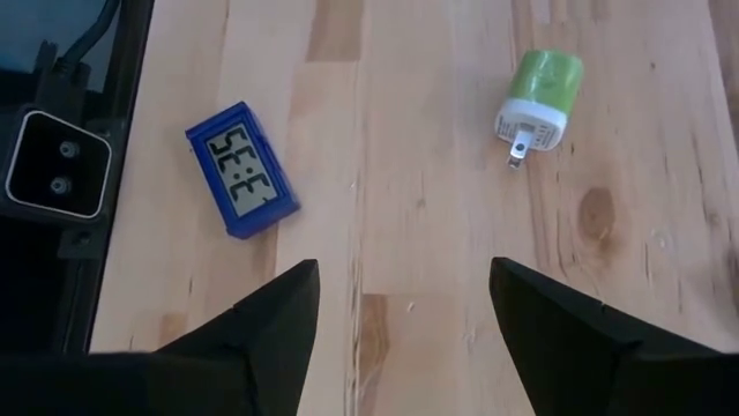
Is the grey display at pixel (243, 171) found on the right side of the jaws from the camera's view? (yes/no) No
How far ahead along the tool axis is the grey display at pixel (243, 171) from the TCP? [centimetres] 8.6 centimetres
